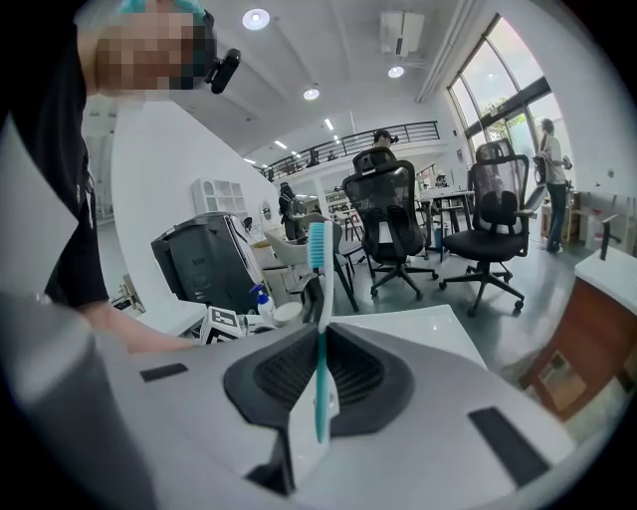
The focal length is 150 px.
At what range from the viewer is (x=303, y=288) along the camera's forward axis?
0.296 m

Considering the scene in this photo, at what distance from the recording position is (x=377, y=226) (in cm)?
106.1

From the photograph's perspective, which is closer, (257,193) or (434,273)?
(434,273)

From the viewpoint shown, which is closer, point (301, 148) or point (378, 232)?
point (378, 232)

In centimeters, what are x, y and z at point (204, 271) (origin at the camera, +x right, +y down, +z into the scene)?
(-95.2, 15.7, 102.7)

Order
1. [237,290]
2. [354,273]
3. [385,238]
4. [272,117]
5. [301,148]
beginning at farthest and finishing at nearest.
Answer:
[301,148]
[272,117]
[354,273]
[237,290]
[385,238]

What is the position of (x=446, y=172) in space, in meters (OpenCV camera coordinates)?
(3.920, -2.509, 3.642)

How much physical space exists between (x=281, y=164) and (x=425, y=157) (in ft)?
18.227

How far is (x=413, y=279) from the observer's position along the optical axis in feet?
4.383

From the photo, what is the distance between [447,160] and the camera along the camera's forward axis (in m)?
3.517

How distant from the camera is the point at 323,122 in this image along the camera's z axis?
16.802ft

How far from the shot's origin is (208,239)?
1024 mm

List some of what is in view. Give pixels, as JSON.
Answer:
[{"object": "teal toothbrush", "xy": [320, 330]}]

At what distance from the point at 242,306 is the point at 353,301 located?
0.952 meters

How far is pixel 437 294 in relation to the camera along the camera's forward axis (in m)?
1.016

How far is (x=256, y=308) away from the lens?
133.8 cm

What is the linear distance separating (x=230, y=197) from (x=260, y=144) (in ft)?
14.104

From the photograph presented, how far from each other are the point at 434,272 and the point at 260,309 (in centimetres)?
149.0
